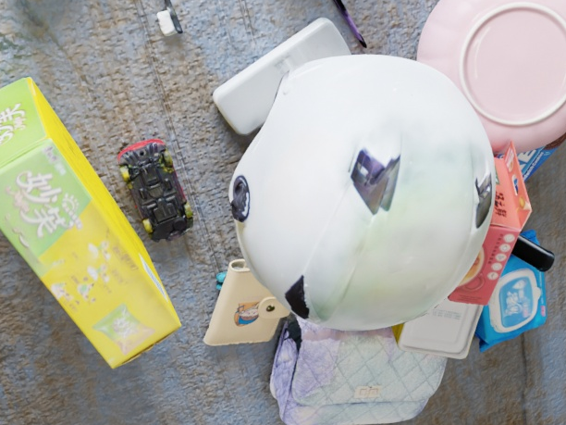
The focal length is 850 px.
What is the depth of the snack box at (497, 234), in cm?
83.8
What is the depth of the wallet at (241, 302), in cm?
89.6
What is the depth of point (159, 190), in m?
0.790
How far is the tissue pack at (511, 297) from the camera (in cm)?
101.8
